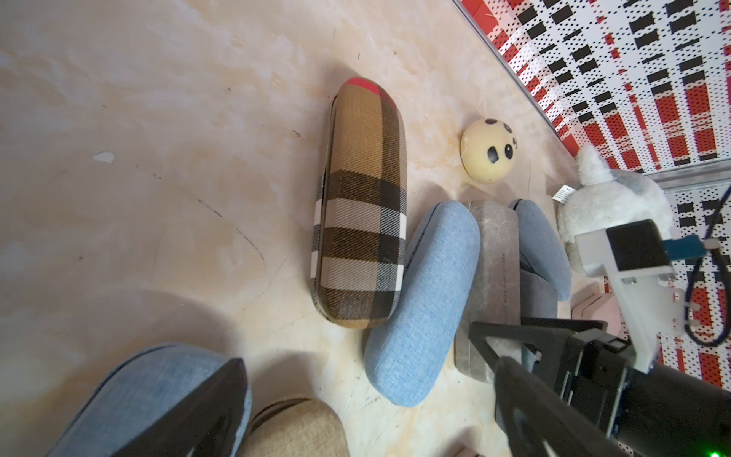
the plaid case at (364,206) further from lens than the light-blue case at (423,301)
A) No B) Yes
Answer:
A
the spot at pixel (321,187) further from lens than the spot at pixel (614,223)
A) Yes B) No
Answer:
B
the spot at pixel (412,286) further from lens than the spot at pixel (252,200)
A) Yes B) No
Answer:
A
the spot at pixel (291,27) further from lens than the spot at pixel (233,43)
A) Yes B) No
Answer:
A
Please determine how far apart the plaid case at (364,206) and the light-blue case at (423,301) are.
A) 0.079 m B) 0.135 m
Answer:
A
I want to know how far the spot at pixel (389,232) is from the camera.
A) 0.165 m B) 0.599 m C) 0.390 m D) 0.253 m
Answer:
A
